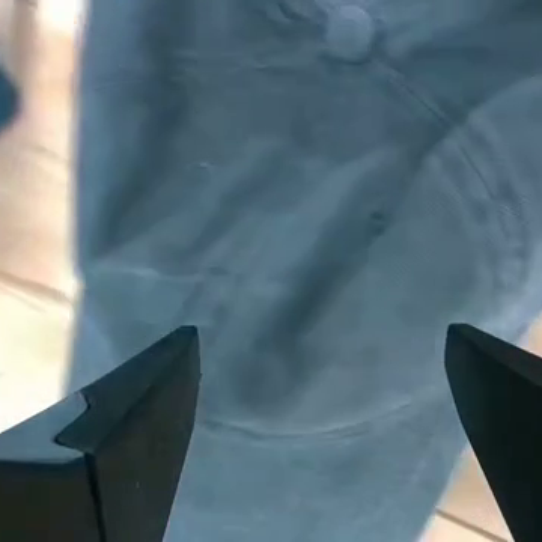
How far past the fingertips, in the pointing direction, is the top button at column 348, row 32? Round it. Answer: about 8cm
